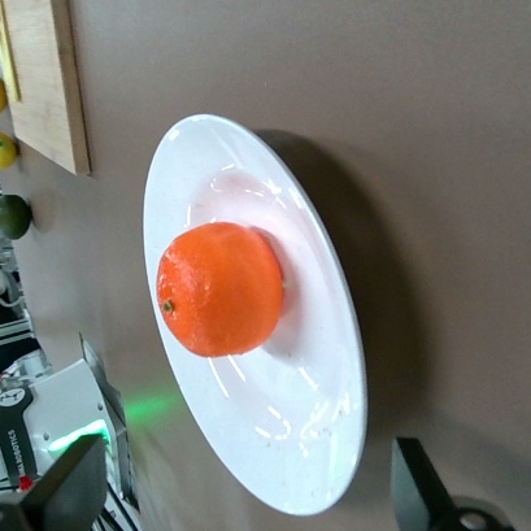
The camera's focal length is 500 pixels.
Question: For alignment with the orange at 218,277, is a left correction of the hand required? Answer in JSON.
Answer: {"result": true}

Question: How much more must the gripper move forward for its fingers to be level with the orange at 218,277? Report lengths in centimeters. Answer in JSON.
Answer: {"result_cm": 8.0}

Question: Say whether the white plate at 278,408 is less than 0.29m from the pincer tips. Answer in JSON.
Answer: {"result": true}

